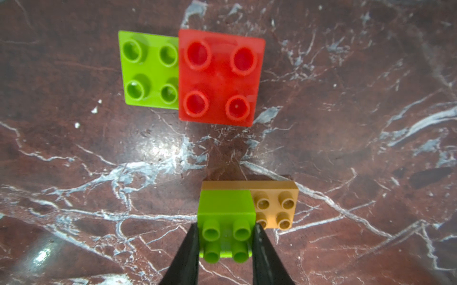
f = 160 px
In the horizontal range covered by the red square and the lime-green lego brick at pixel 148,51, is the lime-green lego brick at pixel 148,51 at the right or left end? left
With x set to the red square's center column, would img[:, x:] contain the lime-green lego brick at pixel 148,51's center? no
